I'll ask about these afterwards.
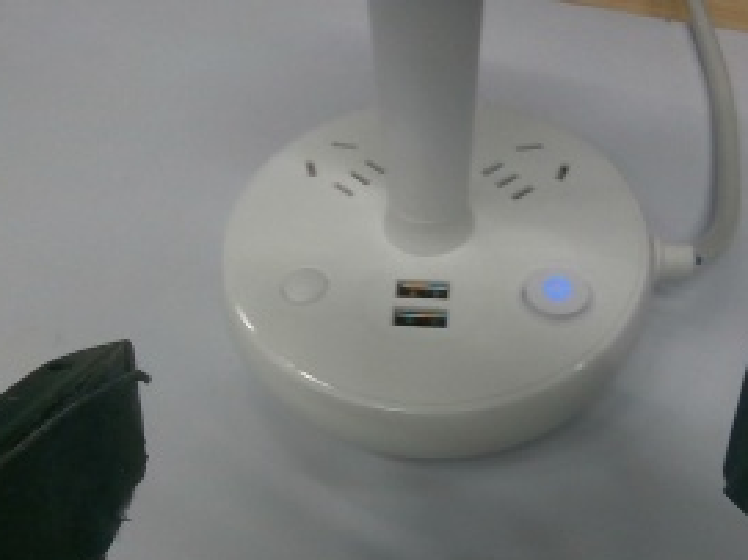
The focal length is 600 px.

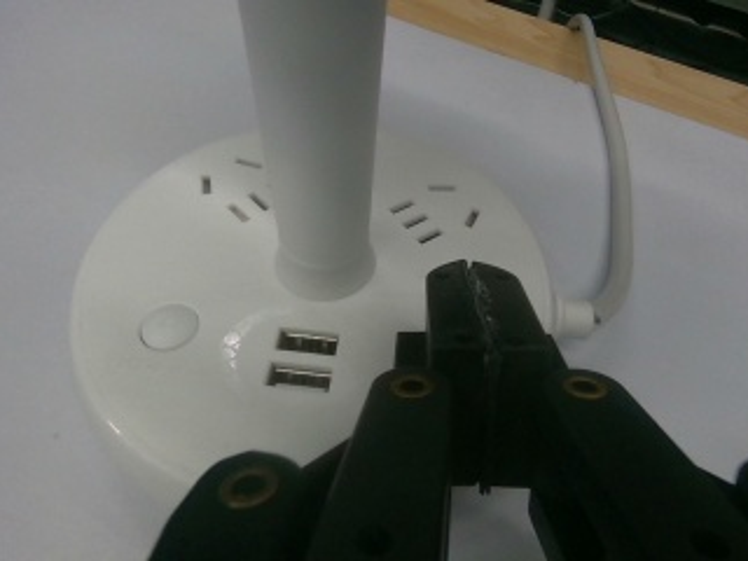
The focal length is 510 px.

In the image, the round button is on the left.
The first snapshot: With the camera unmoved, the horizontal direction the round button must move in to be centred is left.
